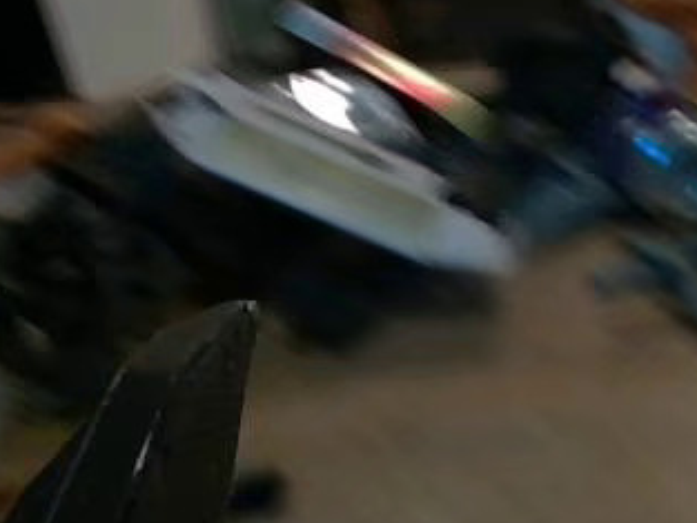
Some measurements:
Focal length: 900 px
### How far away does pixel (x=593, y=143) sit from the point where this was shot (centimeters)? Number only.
50.3

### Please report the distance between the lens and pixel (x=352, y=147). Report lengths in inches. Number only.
19.8

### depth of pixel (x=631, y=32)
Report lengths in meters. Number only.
0.496

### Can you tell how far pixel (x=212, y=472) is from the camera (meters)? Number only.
0.094

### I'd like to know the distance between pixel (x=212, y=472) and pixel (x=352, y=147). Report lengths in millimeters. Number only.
419

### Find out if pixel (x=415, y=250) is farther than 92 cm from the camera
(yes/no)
No

